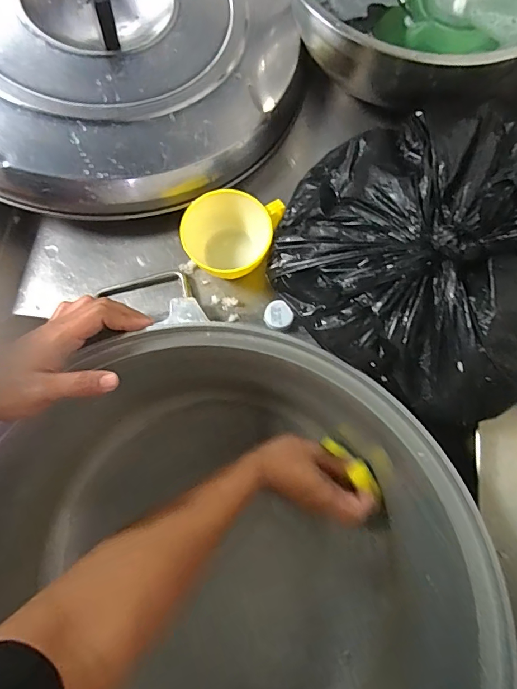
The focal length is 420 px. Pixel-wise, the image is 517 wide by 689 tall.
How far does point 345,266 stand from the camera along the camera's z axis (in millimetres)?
378

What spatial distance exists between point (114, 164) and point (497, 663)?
1.797 ft

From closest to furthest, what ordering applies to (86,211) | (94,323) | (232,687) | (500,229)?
1. (500,229)
2. (94,323)
3. (86,211)
4. (232,687)

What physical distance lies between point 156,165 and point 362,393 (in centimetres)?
30.3

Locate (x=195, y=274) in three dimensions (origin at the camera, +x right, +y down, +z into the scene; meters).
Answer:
(-0.069, -0.078, 0.457)

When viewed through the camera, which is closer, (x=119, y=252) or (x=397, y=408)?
(x=397, y=408)

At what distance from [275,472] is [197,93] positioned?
42.1cm

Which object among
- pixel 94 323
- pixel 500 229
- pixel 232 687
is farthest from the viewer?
pixel 232 687

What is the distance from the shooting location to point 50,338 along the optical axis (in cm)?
37.5

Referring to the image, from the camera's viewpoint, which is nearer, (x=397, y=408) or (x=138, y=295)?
(x=397, y=408)

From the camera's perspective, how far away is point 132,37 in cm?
44.3

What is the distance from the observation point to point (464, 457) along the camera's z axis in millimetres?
433

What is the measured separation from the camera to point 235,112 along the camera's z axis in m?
0.442

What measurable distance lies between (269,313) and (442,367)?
0.560 feet

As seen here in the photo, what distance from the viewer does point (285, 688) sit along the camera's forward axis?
21.04 inches

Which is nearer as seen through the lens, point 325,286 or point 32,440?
point 325,286

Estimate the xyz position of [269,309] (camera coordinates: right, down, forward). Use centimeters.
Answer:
(1.1, -3.8, 43.9)

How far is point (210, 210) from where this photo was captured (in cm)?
42.6

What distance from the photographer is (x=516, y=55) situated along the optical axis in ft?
1.231

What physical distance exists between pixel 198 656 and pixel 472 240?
0.584 m

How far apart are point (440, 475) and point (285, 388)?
7.54 inches

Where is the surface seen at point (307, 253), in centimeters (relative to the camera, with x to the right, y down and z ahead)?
(4.5, -8.7, 39.4)

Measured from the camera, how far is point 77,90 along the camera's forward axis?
0.413 metres
